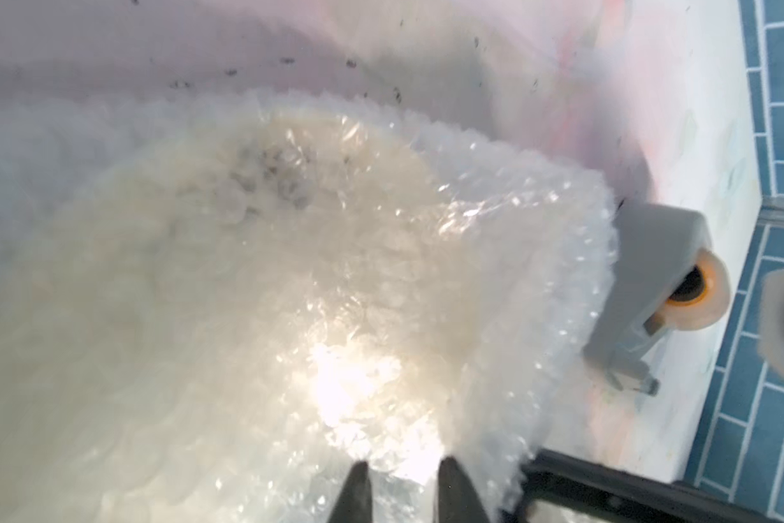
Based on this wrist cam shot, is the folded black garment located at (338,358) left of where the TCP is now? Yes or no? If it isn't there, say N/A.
N/A

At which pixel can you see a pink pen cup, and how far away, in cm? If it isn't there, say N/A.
N/A

